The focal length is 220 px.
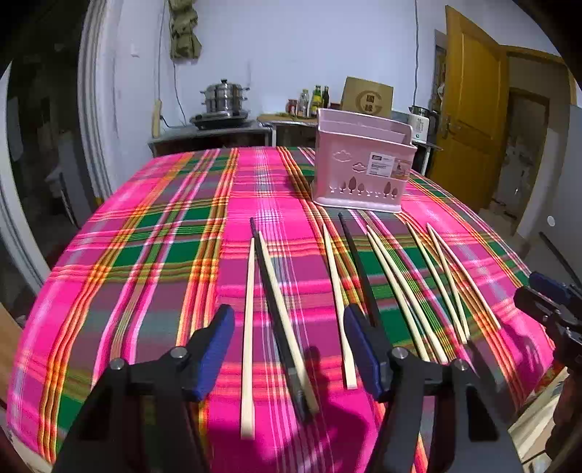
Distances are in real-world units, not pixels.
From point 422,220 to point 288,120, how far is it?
3.340 ft

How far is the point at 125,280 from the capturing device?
0.186 meters

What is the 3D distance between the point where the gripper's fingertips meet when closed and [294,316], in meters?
0.046

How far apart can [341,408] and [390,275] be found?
13.8cm

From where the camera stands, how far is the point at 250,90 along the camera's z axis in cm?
129.2

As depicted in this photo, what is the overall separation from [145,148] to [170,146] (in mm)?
202

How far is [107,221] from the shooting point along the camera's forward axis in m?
0.275

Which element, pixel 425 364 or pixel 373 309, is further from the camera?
pixel 373 309

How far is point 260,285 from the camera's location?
0.647ft

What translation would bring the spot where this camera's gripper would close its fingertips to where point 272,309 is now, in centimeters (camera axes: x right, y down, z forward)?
(-1.2, 1.3, 4.6)

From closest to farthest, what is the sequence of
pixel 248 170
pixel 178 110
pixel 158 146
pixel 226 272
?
pixel 226 272 < pixel 248 170 < pixel 158 146 < pixel 178 110

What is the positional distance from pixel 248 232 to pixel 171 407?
225mm

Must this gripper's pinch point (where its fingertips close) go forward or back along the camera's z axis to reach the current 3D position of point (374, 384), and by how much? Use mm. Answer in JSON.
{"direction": "back", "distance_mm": 66}

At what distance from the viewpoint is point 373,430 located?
9.9 centimetres

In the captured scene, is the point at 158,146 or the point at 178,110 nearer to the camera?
the point at 158,146

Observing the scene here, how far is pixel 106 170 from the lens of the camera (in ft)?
2.611

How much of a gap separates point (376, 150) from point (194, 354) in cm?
30.5

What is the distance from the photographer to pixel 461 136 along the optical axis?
1.116 meters

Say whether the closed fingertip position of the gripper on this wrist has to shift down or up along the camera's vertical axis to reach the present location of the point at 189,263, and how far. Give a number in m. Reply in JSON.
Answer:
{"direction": "up", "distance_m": 0.021}

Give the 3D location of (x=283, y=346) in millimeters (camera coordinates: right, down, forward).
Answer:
(-3, 69, 150)

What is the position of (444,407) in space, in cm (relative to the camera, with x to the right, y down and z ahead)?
(5.5, 5.5, 4.9)

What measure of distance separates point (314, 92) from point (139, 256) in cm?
159.5

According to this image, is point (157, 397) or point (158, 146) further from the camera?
point (158, 146)

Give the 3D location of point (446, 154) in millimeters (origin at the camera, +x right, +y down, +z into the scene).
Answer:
(1147, -694, 1208)

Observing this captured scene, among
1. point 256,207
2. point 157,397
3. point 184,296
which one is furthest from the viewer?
point 256,207

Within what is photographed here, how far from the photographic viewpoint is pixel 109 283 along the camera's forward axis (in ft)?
0.590

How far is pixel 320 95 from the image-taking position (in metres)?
1.297
